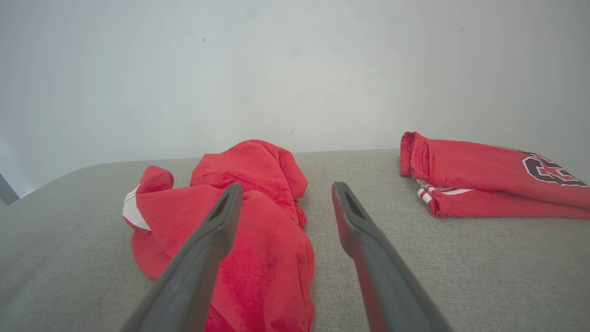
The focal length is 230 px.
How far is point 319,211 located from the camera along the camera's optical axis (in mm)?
281

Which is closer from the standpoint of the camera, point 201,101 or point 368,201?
point 368,201

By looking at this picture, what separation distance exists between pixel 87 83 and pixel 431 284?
93.1 cm

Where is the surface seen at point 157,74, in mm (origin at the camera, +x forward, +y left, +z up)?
(600, 372, 292)

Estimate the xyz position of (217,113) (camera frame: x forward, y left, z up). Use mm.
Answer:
(629, 217, 194)

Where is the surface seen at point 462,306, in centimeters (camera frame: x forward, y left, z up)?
(17.2, -13.1, -9.8)

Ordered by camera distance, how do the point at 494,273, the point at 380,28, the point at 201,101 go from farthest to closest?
the point at 201,101 → the point at 380,28 → the point at 494,273

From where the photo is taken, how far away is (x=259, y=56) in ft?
1.80

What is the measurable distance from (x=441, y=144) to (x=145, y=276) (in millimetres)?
418

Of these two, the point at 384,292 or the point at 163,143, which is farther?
the point at 163,143

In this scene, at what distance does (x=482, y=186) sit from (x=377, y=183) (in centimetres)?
12.0

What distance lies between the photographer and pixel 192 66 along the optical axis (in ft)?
1.90

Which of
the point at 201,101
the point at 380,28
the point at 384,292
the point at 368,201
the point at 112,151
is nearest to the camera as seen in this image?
the point at 384,292

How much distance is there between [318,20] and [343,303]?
0.56 m

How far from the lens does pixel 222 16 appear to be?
0.52 m

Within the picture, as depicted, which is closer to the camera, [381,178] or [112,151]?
[381,178]

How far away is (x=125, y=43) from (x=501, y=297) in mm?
861

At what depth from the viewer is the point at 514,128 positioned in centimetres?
53.6

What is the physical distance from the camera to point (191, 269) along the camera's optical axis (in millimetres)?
66

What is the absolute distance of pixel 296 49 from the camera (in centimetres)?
52.9

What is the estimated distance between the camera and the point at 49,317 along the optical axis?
196 mm

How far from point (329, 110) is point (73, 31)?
2.366 ft

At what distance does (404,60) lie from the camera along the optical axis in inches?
20.07
